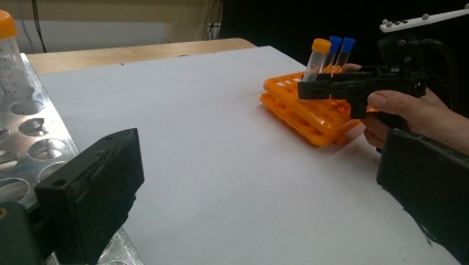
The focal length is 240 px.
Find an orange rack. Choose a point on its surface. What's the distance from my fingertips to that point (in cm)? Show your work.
Where the fingertips would meet: at (254, 148), depth ≈ 11.4 cm
Orange rack: at (318, 117), depth ≈ 31.2 cm
Ahead = object depth − fingertip depth = 31.2 − 11.4 = 19.8 cm
Right of the fingertips ≈ 9.9 cm
Down from the fingertips ≈ -2.7 cm
Straight-line distance = √(ahead² + right² + down²) = √(19.8² + 9.9² + (-2.7)²) = 22.3 cm
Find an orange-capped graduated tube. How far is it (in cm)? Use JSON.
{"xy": [14, 85], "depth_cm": 17.3}
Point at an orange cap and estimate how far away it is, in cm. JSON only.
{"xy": [321, 44], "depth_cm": 28.5}
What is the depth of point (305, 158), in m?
0.32
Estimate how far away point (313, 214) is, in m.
0.25
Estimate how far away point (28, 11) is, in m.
1.16
